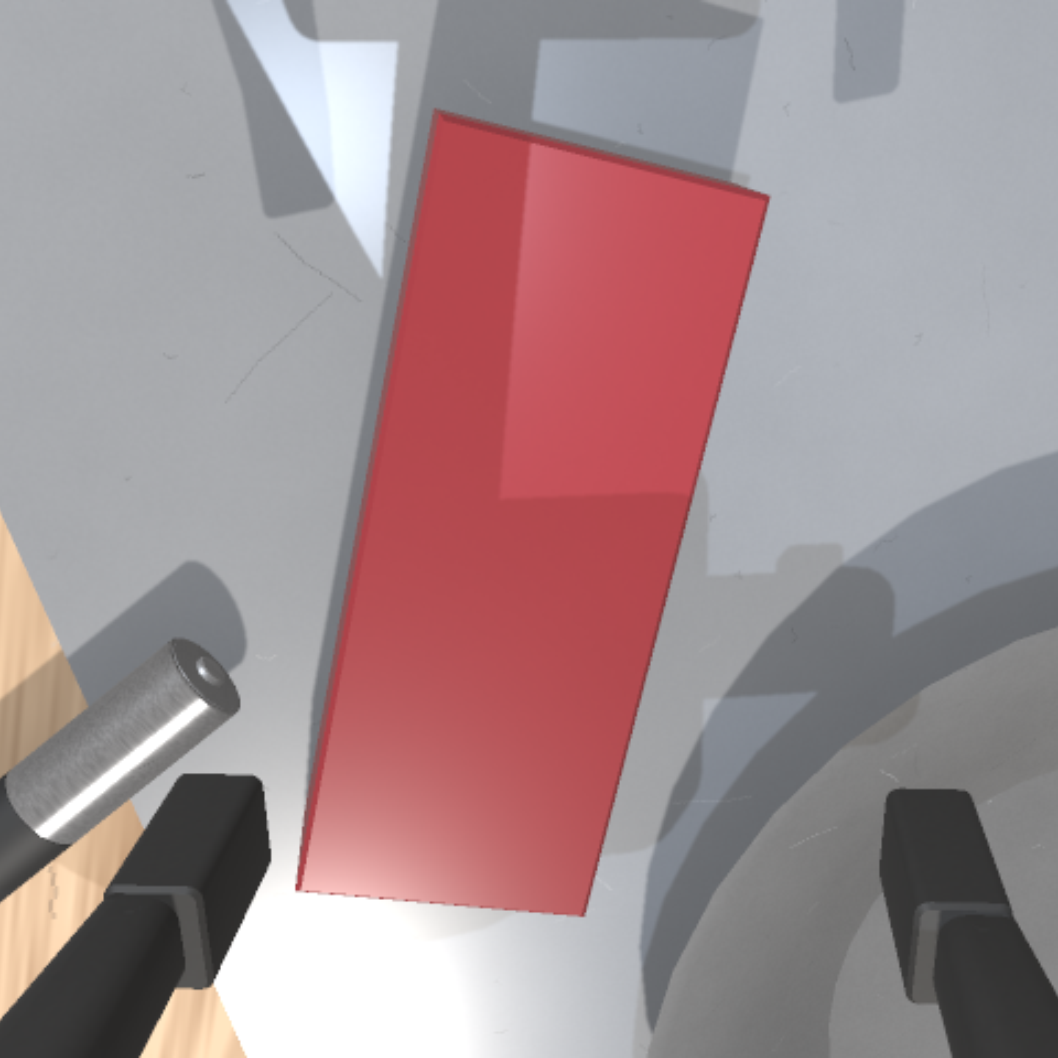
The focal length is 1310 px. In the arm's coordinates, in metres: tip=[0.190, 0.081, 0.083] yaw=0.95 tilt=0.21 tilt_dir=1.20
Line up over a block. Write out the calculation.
Block: pixel (521, 516)
Where the gripper would land: (531, 643)
Offset right in the image ≈ -0.001 m
Offset up in the image ≈ 0.019 m
Image right, in the arm's axes = (cos(yaw), sin(yaw)) = (cos(0.95), sin(0.95)) = (0.582, 0.813)
Image up, in the arm's axes = (-sin(yaw), cos(yaw)) = (-0.813, 0.582)
Move = offset right * image right + offset up * image up = -0.001 * (0.582, 0.813) + 0.019 * (-0.813, 0.582) = (-0.016, 0.010) m
New position = tip + move = (0.190, 0.081) + (-0.016, 0.010) = (0.174, 0.091) m
Distance to move = sqrt((-0.016)^2 + 0.010^2) = 0.019 m
Lined up already (within 0.02 m)? 0.019 < 0.02, so yes
